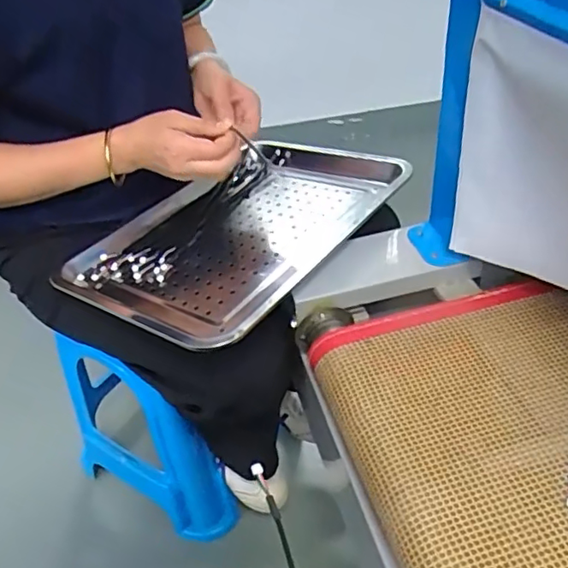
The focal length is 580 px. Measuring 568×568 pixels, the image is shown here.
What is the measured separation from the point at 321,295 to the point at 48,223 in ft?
1.278

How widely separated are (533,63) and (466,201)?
167 millimetres

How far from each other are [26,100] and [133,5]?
0.179m

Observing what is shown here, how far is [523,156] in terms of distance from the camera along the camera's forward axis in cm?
50.6

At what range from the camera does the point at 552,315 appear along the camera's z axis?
1.885ft

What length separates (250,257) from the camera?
688 mm

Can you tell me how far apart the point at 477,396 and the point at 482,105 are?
10.55 inches

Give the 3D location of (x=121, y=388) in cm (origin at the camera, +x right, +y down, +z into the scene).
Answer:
(-33.5, 21.7, 120.8)

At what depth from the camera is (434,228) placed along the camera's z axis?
0.673 metres

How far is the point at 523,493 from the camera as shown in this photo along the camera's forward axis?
1.470ft

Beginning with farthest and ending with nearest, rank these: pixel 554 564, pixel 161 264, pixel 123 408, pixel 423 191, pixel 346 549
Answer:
pixel 423 191, pixel 123 408, pixel 346 549, pixel 161 264, pixel 554 564

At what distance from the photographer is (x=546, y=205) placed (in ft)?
1.655

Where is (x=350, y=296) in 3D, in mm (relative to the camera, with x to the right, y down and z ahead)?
(70, 13, 619)

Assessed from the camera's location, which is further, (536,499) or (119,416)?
(119,416)

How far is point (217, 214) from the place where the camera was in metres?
0.786

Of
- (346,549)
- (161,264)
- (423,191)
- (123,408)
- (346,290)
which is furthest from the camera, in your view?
(423,191)

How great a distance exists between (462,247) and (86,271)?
0.438m

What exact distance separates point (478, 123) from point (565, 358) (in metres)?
0.234

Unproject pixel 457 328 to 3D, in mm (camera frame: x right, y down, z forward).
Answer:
(170, 44, 572)

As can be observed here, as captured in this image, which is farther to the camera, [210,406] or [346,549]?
[346,549]

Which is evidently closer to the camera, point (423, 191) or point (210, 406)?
point (210, 406)

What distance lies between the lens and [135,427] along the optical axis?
4.013ft

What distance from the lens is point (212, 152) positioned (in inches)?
25.55
